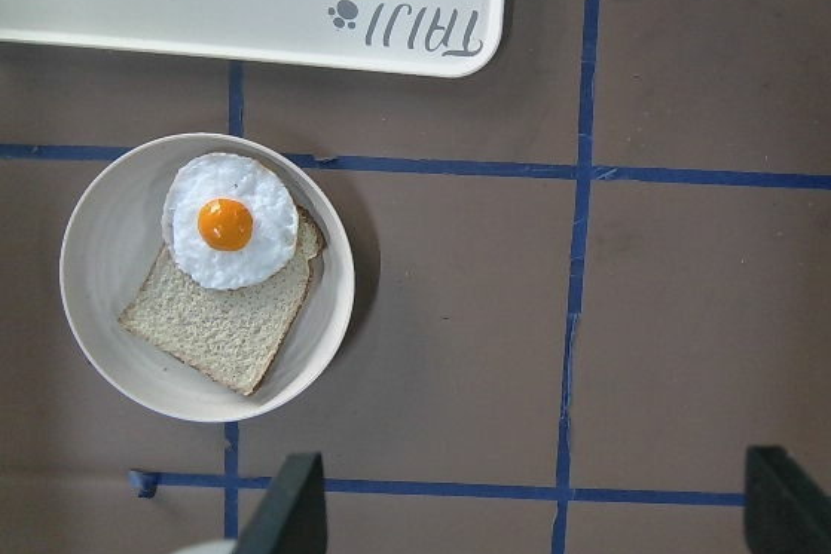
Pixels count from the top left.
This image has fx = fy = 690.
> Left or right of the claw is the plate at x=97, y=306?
left
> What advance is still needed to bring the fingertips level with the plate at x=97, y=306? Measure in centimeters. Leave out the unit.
31.4
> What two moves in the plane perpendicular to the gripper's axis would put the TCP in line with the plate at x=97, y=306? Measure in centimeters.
left by 27.7 and down by 4.1
